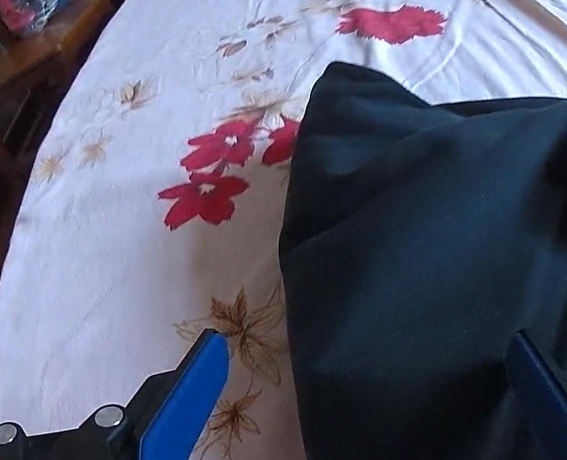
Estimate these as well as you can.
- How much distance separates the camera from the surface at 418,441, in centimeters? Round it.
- Around 11 cm.
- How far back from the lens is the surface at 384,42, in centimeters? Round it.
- The camera is 32 cm from the surface at 384,42.
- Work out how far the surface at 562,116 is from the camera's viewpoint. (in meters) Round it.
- Depth: 0.16 m.
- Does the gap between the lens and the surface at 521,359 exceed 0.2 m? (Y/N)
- N
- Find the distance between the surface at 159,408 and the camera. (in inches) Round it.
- Around 3 in.
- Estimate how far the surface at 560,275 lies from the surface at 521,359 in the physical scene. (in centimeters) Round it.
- Just about 5 cm.
